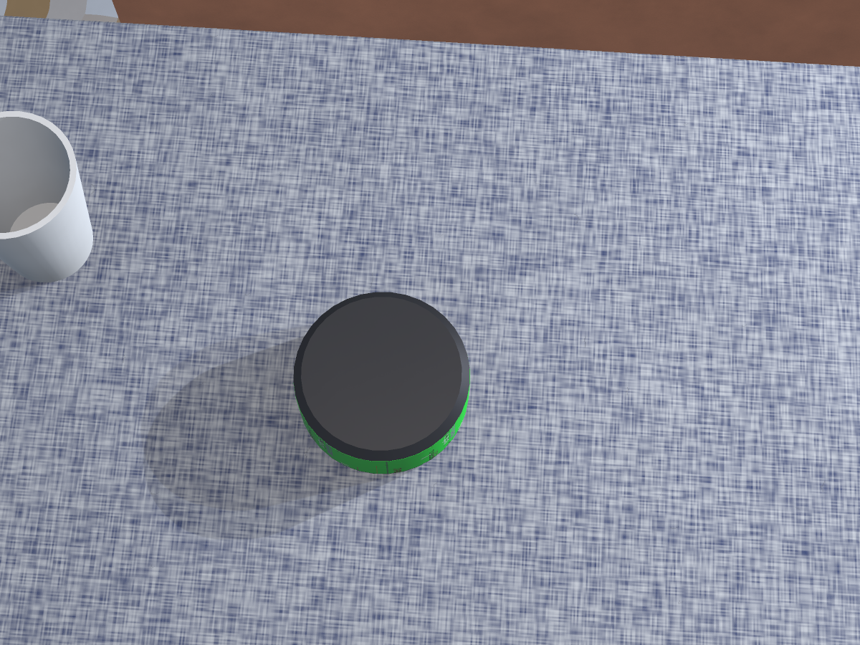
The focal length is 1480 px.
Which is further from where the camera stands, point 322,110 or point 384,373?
point 322,110

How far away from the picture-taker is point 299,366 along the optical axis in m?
0.711

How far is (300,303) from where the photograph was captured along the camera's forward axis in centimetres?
75.7

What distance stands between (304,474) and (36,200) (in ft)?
0.660

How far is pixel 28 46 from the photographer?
2.643 ft

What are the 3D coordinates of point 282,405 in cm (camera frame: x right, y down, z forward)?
(-7.3, 4.1, 74.0)

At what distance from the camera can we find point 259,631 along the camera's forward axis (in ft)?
2.308

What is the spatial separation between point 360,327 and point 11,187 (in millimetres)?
194

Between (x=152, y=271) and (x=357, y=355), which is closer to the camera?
(x=357, y=355)

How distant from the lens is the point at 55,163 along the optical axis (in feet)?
2.393

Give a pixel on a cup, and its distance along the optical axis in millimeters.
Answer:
[35, 195], 763 millimeters

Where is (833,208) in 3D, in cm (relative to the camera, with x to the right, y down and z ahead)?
(21.1, -5.9, 77.5)

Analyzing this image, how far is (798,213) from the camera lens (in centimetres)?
77.4

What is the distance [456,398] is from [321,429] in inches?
2.59

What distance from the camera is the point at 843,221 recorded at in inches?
30.42

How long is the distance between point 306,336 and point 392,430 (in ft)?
0.209

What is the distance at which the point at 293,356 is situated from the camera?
748 mm
